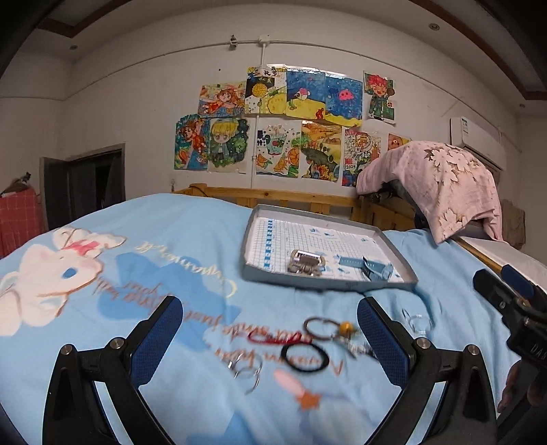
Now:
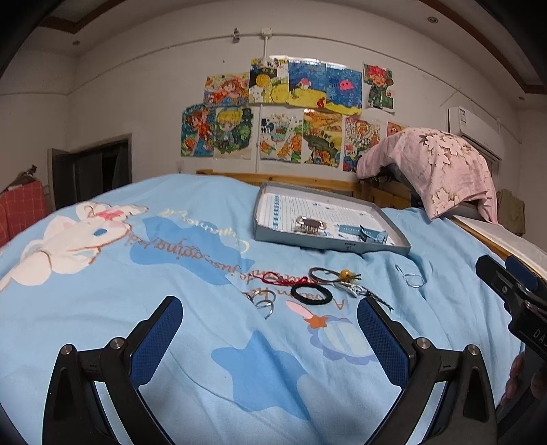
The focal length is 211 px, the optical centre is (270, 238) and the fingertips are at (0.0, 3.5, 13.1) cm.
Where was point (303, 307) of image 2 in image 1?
[294, 379]
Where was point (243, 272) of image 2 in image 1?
[227, 323]
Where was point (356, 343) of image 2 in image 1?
[351, 430]
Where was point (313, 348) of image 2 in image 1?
[302, 437]
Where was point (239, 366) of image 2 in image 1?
out of view
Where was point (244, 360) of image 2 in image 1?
out of view
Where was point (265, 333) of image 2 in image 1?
[247, 416]
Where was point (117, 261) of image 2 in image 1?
[84, 314]
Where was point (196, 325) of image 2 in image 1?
[168, 401]
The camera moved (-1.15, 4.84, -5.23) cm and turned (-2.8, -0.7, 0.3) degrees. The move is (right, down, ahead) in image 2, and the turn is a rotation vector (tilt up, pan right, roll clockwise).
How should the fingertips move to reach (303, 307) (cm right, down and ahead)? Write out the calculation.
In image 1: (294, 379)
Lens distortion: too large to triangulate
Depth by eye ~ 22.6 cm
Right of the camera ~ 3.7 cm
Down from the camera ~ 7.7 cm
From the fingertips = (right, down, depth) - fingertips = (3.7, 7.7, 22.6) - (0.0, 3.5, 13.1) = (3.7, 4.2, 9.5) cm
Between the fingers? no
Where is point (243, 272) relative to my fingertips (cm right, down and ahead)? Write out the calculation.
In image 1: (227, 323)
Lens distortion: too large to triangulate
Depth by eye ~ 30.5 cm
Right of the camera = (x - centre x) * depth / focal length = (243 - 270) * 30.5 / 211 = -3.9 cm
Down from the camera = (y - centre y) * depth / focal length = (272 - 238) * 30.5 / 211 = 4.9 cm
From the fingertips = (right, down, depth) - fingertips = (-3.9, 4.9, 30.5) - (0.0, 3.5, 13.1) = (-3.9, 1.4, 17.4) cm
Between the fingers? no
